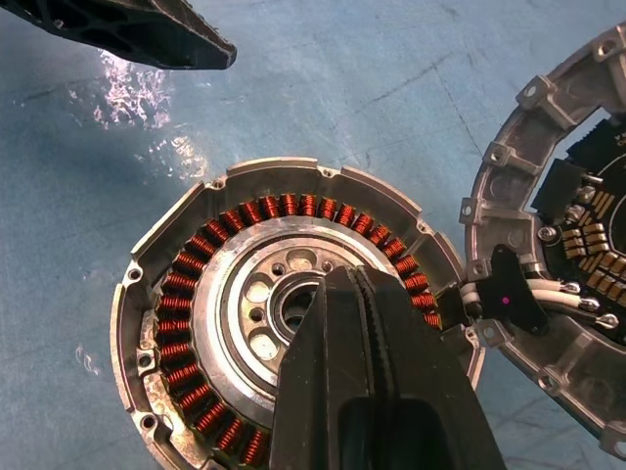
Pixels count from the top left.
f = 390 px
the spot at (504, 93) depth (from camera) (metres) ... 0.209
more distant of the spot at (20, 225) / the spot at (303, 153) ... spot at (303, 153)
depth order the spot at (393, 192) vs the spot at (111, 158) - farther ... spot at (111, 158)
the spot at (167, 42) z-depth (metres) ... 0.122
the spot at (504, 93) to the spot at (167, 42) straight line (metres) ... 0.175
